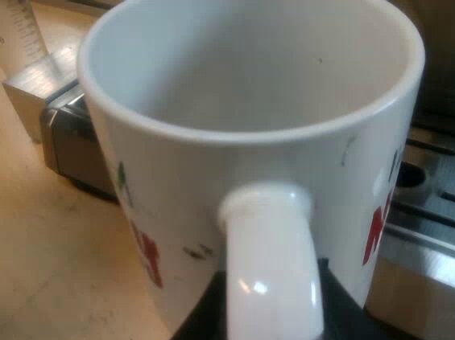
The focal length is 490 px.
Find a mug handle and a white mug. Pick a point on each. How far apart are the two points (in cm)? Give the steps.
Mug handle: pixel (275, 301), depth ~ 8.9 cm
White mug: pixel (251, 118), depth ~ 18.7 cm
Gap across the image ~ 5.0 cm
Depth gap = 18.7 - 8.9 = 9.8 cm
Total distance = sqrt(gap across the image**2 + depth gap**2) = sqrt(5.0**2 + 9.8**2) = 11.0 cm
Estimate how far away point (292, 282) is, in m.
0.092
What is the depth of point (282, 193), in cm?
11.0
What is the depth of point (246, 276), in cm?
9.4
